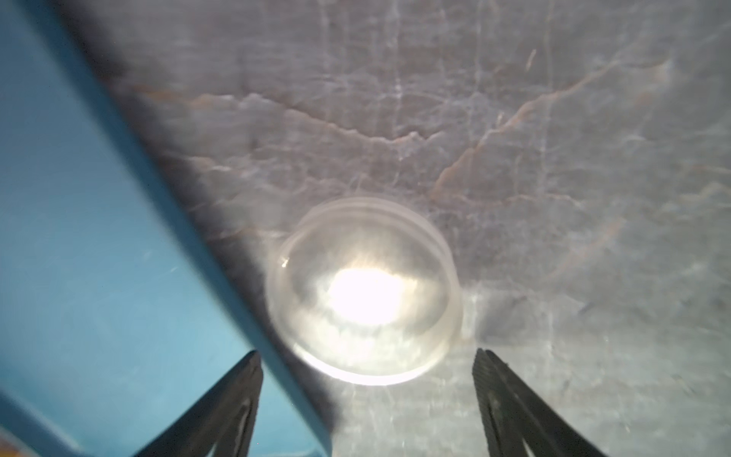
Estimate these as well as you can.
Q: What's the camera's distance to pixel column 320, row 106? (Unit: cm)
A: approximately 7.7 cm
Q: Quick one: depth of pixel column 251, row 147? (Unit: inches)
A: approximately 3.3 in
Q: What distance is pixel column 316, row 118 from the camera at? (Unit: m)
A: approximately 0.079 m
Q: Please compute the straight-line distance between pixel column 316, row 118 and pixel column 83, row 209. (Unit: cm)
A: approximately 10.4 cm
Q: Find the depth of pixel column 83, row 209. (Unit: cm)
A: approximately 10.2 cm
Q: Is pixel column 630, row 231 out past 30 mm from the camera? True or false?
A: true
